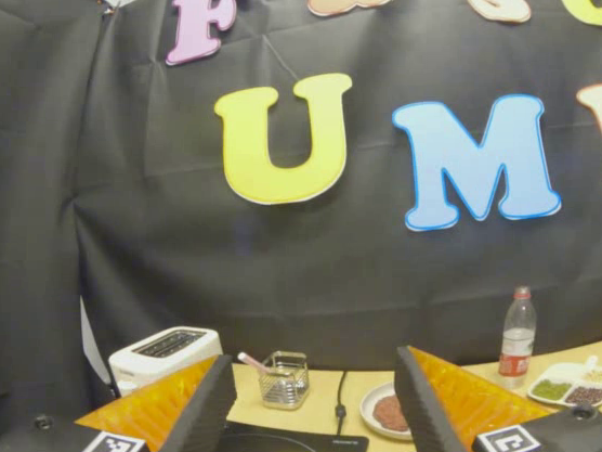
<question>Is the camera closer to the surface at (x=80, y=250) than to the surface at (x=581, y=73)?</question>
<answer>nope</answer>
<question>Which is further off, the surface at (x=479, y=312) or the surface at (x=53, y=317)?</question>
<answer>surface at (x=53, y=317)</answer>
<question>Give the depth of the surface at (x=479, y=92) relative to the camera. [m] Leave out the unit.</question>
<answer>0.665</answer>
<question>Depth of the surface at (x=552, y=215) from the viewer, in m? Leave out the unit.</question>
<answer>0.604</answer>
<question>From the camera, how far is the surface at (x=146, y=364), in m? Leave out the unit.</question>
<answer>0.487</answer>
